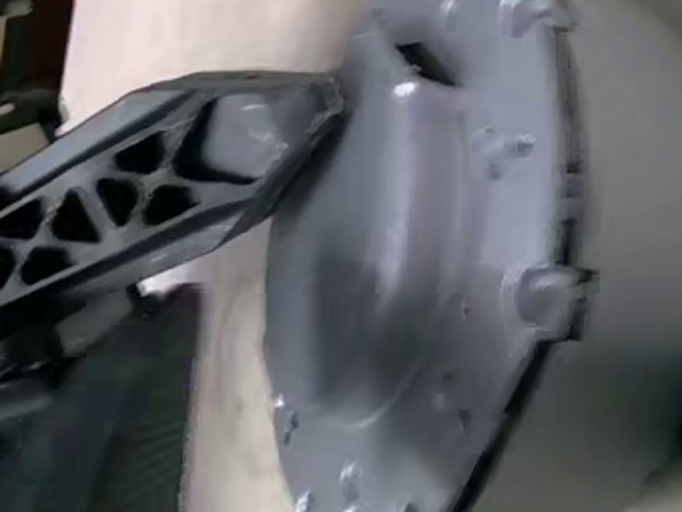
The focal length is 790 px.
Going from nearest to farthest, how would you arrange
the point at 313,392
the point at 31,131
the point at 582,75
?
the point at 582,75 → the point at 313,392 → the point at 31,131

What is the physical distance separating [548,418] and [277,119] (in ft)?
0.193

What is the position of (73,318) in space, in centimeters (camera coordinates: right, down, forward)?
(-4.7, 1.1, 13.9)

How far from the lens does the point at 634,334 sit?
82 millimetres

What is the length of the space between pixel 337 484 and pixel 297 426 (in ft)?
0.049

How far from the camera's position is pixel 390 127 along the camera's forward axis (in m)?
0.096

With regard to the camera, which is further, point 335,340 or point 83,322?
point 83,322

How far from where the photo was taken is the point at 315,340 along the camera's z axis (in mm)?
113

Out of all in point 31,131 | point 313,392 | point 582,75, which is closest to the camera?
point 582,75

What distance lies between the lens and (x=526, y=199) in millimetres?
82

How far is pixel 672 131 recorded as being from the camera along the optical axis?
0.082 meters

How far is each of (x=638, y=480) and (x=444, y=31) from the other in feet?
0.187

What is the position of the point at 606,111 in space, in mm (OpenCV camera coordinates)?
(27, -15, 81)

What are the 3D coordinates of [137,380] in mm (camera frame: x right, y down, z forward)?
(-20, 12, 80)

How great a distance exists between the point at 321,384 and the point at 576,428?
0.037 metres

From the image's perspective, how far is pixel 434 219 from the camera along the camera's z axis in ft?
0.300

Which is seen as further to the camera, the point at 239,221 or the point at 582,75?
the point at 239,221

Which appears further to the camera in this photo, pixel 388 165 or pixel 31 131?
pixel 31 131

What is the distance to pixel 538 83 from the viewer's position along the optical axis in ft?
0.263

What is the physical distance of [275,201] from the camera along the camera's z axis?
0.420ft

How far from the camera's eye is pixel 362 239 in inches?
4.02

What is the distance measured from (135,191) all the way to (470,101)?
0.197 ft

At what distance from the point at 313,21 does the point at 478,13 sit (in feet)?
0.442
